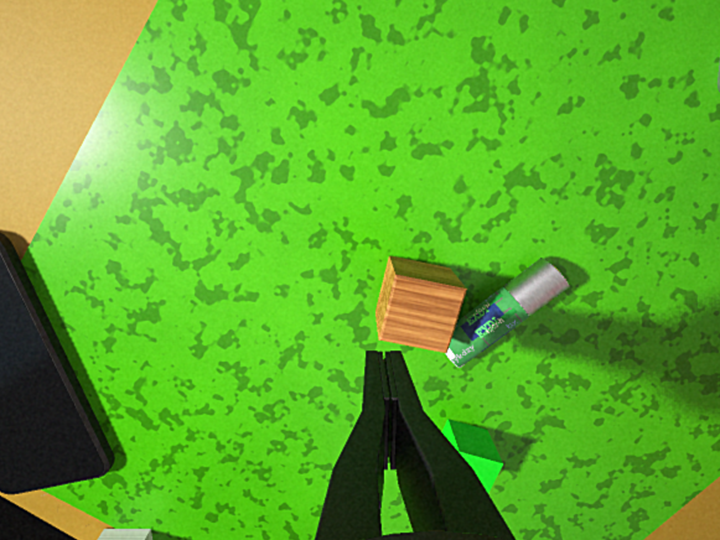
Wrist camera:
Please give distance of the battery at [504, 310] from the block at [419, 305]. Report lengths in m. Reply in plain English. Straight-line distance, the battery at [504, 310] to the block at [419, 305]: 0.046 metres.
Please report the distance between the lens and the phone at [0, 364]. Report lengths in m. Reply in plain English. In camera coordinates, the phone at [0, 364] has a depth of 0.195 metres.
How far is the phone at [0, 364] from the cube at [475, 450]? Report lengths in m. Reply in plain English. The real-world distance between the phone at [0, 364] and the cube at [475, 450] is approximately 0.250 metres.
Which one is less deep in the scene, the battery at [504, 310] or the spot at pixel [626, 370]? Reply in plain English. In this photo, of the battery at [504, 310] and the spot at pixel [626, 370], the one closer to the camera is the battery at [504, 310].
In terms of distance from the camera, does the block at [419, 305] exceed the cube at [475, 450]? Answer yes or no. No.
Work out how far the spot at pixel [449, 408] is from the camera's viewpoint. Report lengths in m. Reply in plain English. The spot at pixel [449, 408] has a depth from the camera of 0.217 metres.
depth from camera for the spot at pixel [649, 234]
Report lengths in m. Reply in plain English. The range from the camera to the spot at pixel [649, 234] is 0.188 metres.
